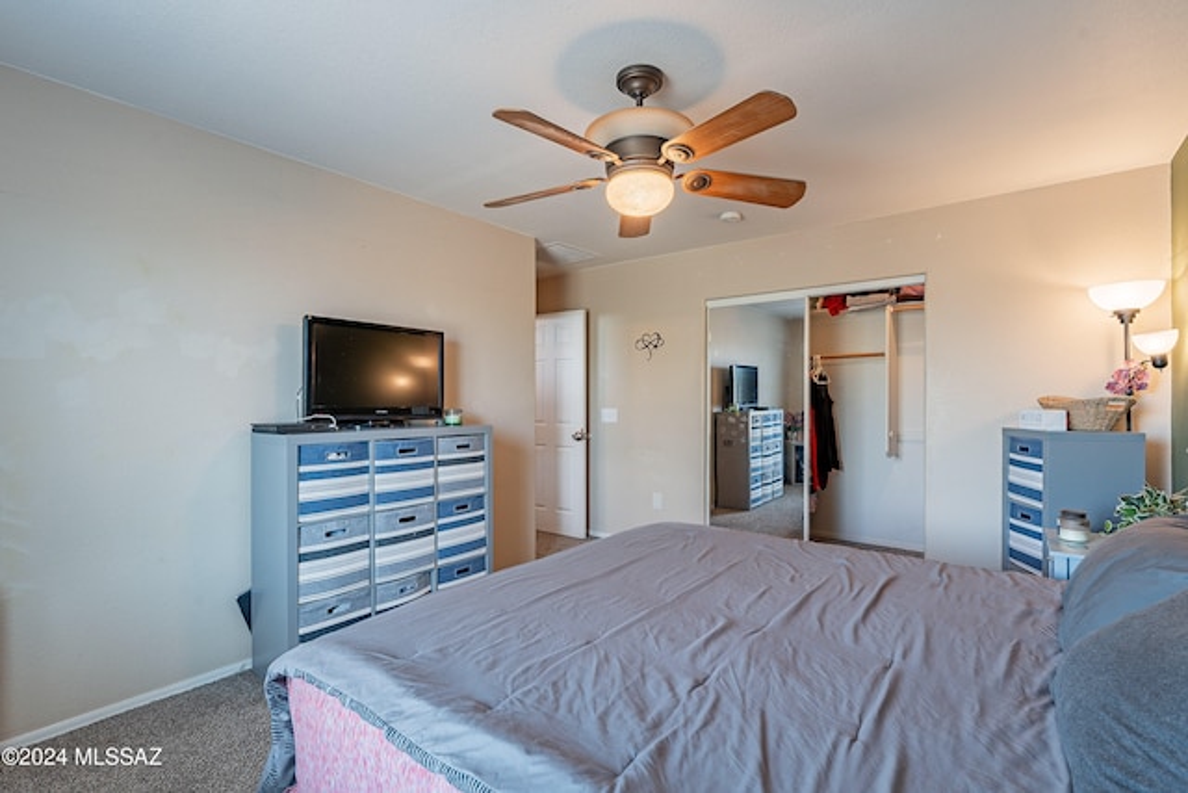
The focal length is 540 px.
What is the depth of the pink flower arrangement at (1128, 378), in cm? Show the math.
Endpoints: (1105, 382), (1150, 382)
Real size ~ 22.1 cm
Size in pixels = 1150 - 1105 = 45 px
Depth = focal length * real size / size in pixels = 540 * 22.1 / 45 = 265.2 cm
